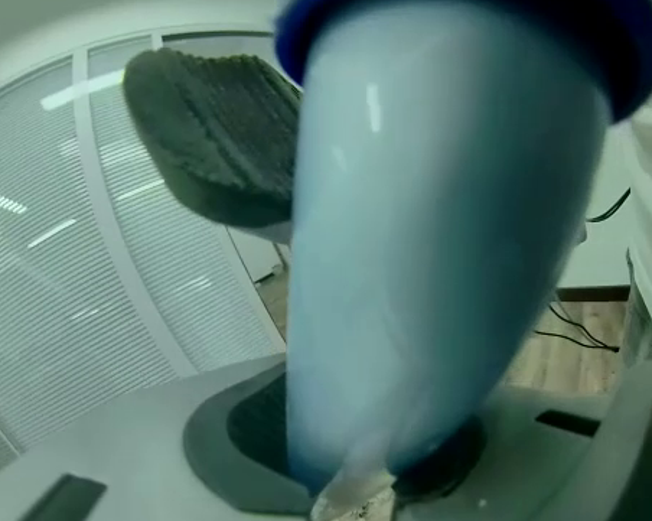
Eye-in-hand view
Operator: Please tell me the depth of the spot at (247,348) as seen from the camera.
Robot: 1144 millimeters
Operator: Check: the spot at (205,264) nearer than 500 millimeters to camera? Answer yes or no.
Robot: No
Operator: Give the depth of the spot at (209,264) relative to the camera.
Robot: 1043 millimeters
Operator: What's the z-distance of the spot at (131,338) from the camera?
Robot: 818 millimeters
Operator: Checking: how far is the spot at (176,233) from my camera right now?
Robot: 950 millimeters
